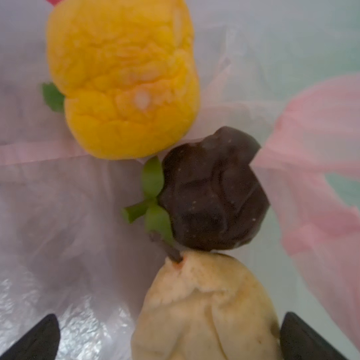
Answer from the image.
What's the planar correction from the current tool axis to the blackish fruit at [215, 189]?
2.1 cm to the right, 4.7 cm up
In image space from the wrist cam, does the gripper go up or down toward the yellow fruit at [122, 76]?
Up
left or right for the yellow fruit at [122, 76]
Left
how far left-right is the pale cream fruit at [204, 328] relative to the hand
1.4 cm to the right
How far in the gripper's pointing direction does the yellow fruit at [122, 76] lie beyond the fingertips?
Approximately 3.1 cm
